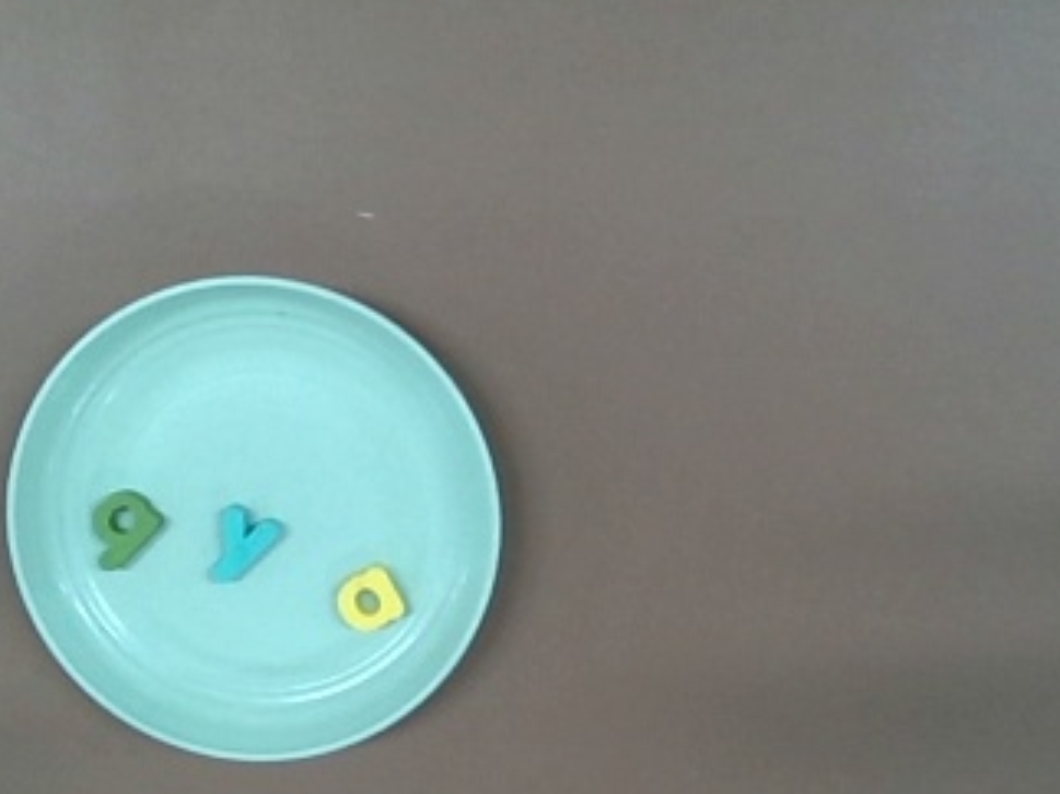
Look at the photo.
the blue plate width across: 7.8 inches
